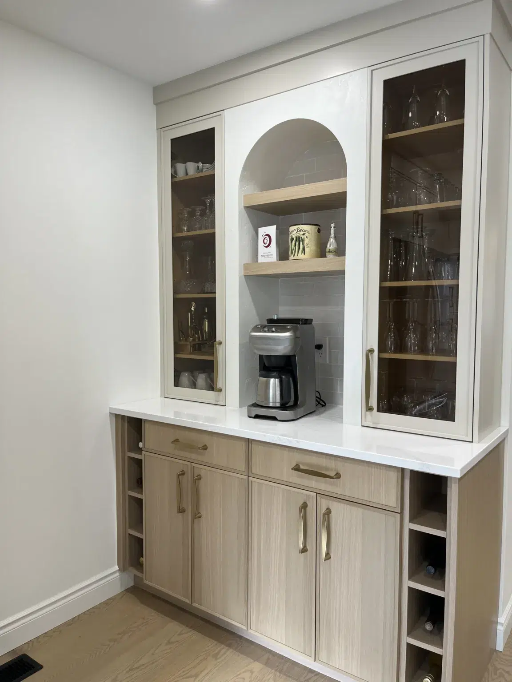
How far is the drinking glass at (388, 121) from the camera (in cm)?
201.2
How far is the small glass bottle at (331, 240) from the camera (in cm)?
227.5
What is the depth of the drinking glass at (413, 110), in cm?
196.1
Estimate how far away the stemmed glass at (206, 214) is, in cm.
260.2
